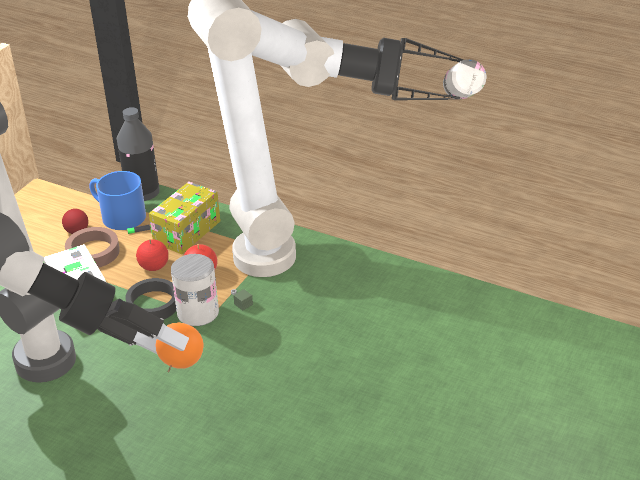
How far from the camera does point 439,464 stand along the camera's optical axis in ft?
5.38

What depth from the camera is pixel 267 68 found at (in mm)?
4393

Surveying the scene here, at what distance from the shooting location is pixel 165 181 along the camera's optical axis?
3763mm

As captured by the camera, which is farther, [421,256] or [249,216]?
[421,256]

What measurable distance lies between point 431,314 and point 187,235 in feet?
1.62

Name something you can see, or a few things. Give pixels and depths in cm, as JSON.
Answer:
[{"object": "can", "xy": [195, 289], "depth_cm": 184.8}]

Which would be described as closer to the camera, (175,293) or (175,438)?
(175,438)

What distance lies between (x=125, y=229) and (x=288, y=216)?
37.4 cm

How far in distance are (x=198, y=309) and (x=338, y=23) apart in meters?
3.03

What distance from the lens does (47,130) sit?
13.305 ft

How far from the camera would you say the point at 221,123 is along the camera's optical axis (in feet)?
13.32

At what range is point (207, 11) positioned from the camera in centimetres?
169.6

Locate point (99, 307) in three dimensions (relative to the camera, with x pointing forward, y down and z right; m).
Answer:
(1.462, 0.091, -0.297)

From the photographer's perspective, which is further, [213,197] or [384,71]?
[213,197]

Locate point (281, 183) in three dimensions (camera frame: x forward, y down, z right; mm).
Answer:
(3734, -195, -133)

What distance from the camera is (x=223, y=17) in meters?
1.68

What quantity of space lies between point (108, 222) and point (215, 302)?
36.1cm

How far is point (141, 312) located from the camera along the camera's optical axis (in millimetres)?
1460
